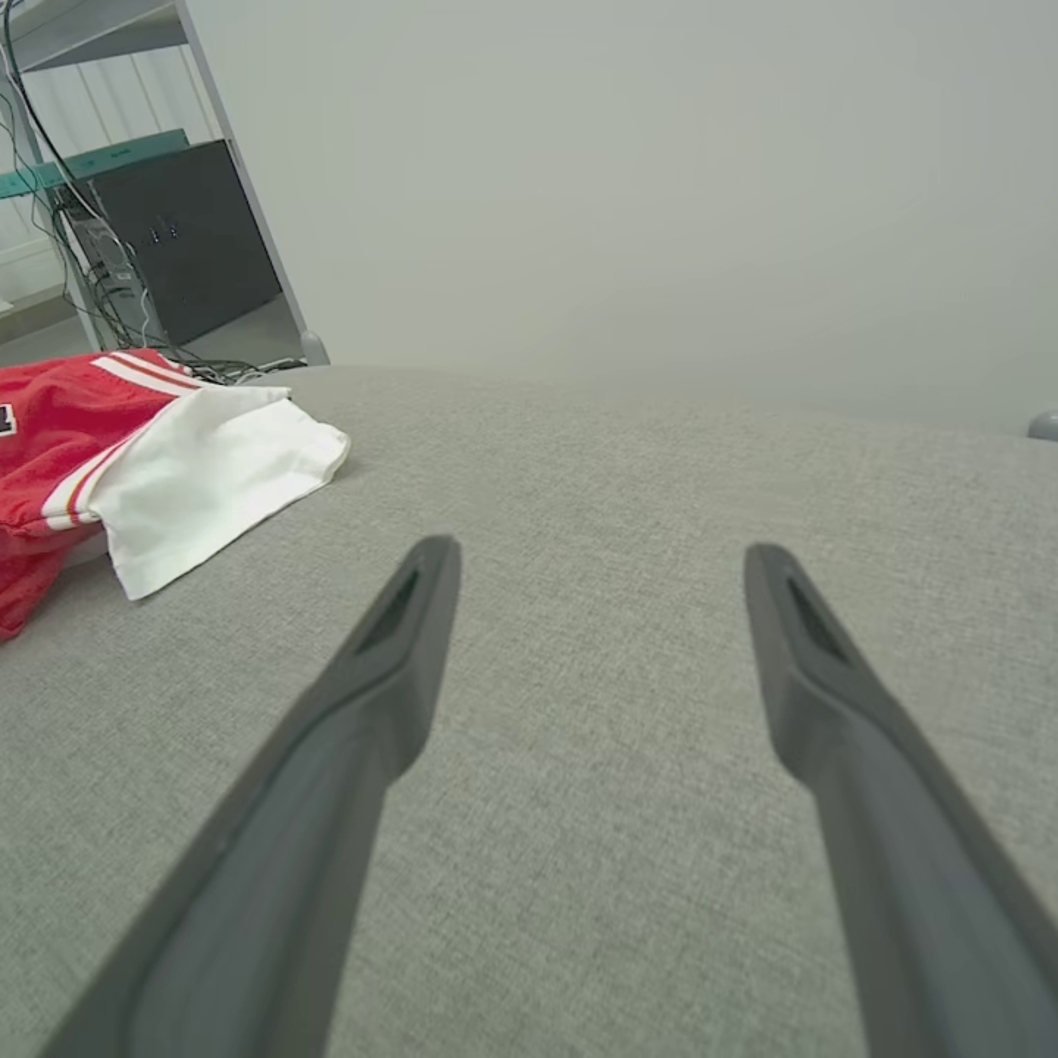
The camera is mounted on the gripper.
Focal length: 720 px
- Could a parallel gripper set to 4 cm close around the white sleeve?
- nope
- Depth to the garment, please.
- 33.5 cm
